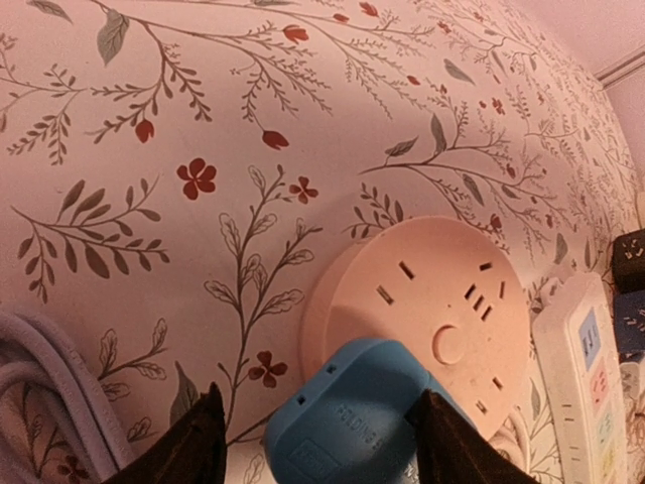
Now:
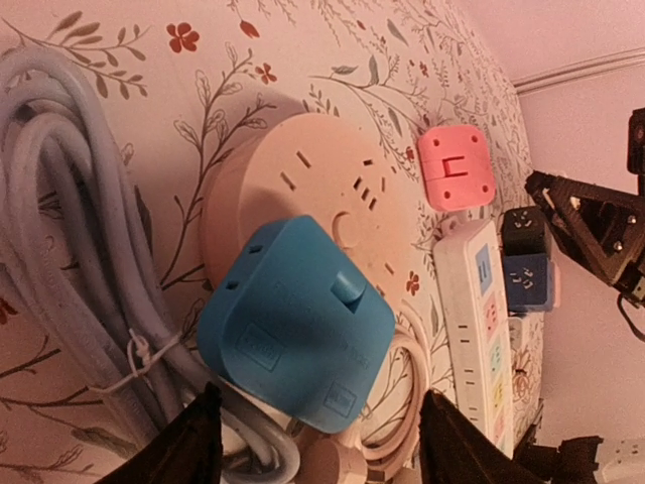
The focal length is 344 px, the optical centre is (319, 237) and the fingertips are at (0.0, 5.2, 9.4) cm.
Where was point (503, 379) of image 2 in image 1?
[614, 444]
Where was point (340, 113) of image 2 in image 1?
[403, 207]
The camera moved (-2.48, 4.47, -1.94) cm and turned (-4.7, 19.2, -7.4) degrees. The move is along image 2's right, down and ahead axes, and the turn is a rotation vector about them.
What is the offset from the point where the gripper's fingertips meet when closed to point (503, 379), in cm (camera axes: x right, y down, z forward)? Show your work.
Match in image 1: (614, 444)
Lens distortion: too large to triangulate
Depth by eye ~ 27.5 cm
Right of the camera ~ 17.4 cm
Down from the camera ~ 13.4 cm
From the fingertips = (right, down, depth) - fingertips = (17.4, 13.4, 27.5) - (0.0, 5.2, 9.4) = (17.4, 8.2, 18.1) cm
Would closing now pinch that exact spot? no
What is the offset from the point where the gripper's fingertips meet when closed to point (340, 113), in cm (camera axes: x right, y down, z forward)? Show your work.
Match in image 1: (403, 207)
Lens distortion: too large to triangulate
Depth by eye ~ 19.0 cm
Right of the camera ~ 1.2 cm
Down from the camera ~ -7.2 cm
From the fingertips = (right, down, depth) - fingertips = (1.2, -7.2, 19.0) - (0.0, 5.2, 9.4) = (1.2, -12.4, 9.6) cm
Would closing now pinch that exact spot? no
